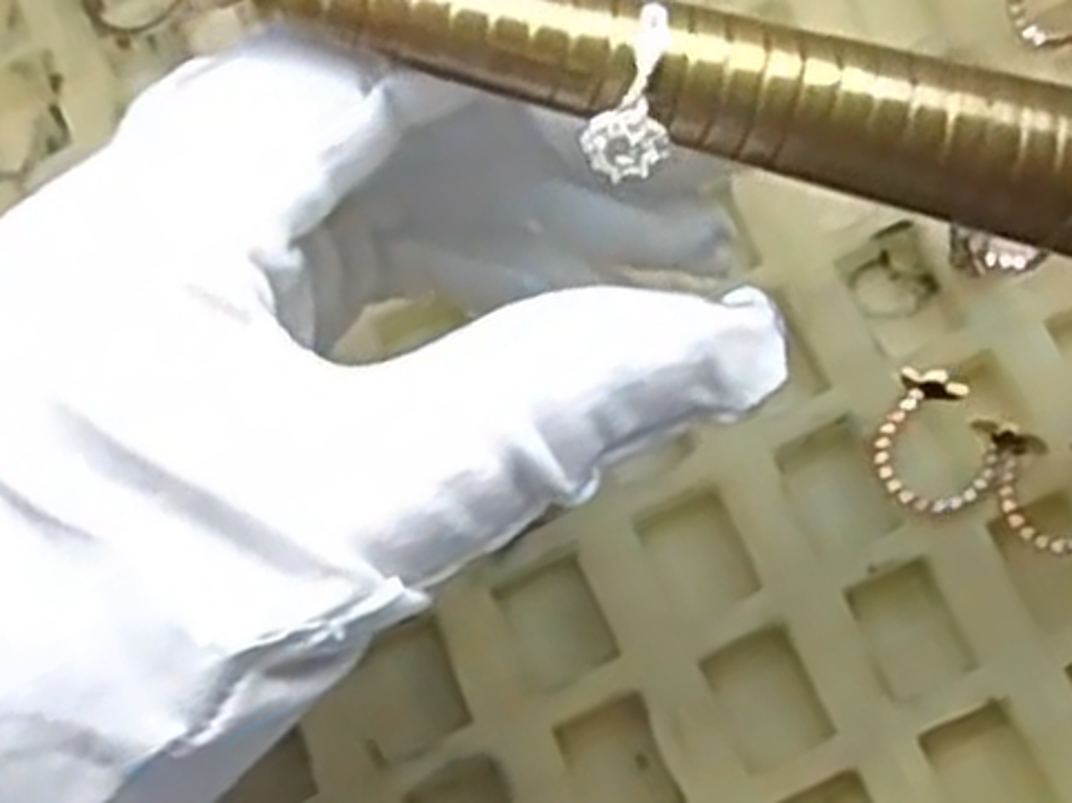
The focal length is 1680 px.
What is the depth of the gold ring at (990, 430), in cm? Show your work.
Edges: (898, 374), (1020, 462)
Physical size ~ 2.5 cm
Size in the image = sqrt((1020 - 898)**2 + (462 - 374)**2) = 150 px
Depth = focal length * physical size / size in the image = 1680 * 2.5 / 150 = 28.0 cm
